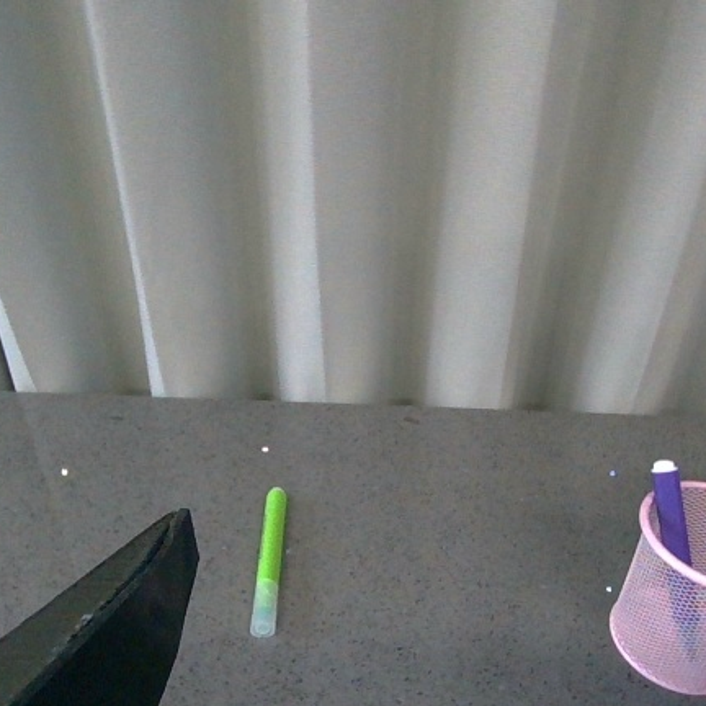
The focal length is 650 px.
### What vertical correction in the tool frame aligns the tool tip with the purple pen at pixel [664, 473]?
down by 157 millimetres

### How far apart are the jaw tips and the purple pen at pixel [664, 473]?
approximately 318 millimetres

